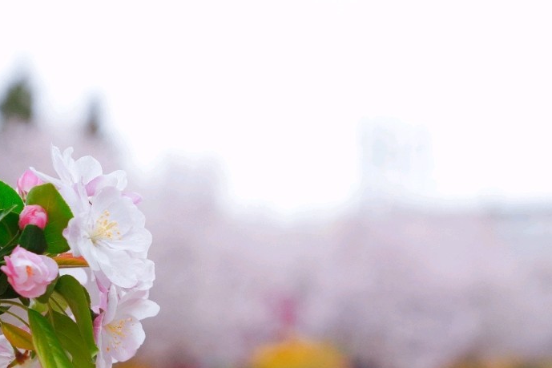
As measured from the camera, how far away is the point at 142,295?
81 centimetres

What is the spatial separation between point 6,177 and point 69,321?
13.7 meters

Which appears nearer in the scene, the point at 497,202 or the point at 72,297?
the point at 72,297

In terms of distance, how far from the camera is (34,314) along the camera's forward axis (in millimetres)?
782

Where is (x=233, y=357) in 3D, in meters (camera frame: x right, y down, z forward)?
(-0.59, 2.44, 13.55)

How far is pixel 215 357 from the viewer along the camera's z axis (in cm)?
1338

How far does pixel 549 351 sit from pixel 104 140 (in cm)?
989

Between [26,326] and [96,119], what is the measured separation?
2108cm

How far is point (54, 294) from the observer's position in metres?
0.81

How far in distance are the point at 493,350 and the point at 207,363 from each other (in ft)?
20.2

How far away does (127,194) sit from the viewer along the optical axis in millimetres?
854

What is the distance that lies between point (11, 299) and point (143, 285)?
0.37ft

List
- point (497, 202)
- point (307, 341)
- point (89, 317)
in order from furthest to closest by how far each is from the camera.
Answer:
1. point (497, 202)
2. point (307, 341)
3. point (89, 317)

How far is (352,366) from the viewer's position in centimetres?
1561

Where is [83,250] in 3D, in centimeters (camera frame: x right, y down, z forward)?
(-15, 5, 75)

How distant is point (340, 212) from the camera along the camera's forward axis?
16.9m

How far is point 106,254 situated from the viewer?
2.53 ft

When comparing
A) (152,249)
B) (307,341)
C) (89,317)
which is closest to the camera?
(89,317)

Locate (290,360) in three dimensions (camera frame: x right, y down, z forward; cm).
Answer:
(19, 228, 1246)

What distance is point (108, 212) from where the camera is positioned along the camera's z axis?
2.63 feet

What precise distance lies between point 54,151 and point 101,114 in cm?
2160

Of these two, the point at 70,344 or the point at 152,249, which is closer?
the point at 70,344
